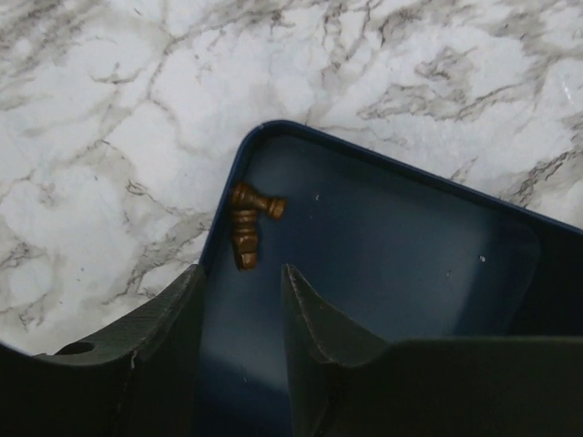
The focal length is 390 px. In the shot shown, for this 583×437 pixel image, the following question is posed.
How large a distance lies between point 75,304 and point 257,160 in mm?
157

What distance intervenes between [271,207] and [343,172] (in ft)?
0.161

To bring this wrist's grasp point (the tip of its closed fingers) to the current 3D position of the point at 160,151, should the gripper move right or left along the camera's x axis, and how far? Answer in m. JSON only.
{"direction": "left", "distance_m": 0.065}

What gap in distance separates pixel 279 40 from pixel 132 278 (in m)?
0.177

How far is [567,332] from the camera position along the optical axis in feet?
0.667

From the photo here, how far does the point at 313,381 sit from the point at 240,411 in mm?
216

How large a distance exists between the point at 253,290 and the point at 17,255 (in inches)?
6.43

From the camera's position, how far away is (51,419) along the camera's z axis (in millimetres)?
44

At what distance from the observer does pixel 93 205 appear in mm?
249

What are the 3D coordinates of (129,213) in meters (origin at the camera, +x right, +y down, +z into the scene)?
(-0.105, -0.003, 0.249)

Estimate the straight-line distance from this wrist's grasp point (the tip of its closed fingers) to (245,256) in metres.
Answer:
0.088

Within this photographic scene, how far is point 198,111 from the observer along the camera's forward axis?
24.4 centimetres

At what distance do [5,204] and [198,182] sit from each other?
13.5 centimetres

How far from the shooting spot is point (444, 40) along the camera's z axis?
238 millimetres

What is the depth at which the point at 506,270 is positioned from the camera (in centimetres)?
24.6

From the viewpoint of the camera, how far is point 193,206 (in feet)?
0.814

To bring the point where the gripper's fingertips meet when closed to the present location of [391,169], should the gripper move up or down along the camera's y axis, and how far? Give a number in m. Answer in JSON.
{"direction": "up", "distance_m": 0.048}

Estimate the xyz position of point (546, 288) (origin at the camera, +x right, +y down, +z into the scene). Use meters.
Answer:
(0.144, 0.040, 0.233)

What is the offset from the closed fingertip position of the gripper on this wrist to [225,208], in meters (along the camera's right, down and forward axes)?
(-0.019, -0.026, 0.073)

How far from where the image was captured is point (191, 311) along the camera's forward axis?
0.379ft

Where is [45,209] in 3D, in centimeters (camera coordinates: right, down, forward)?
(-16.4, -0.6, 25.0)

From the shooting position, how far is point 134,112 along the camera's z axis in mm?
244
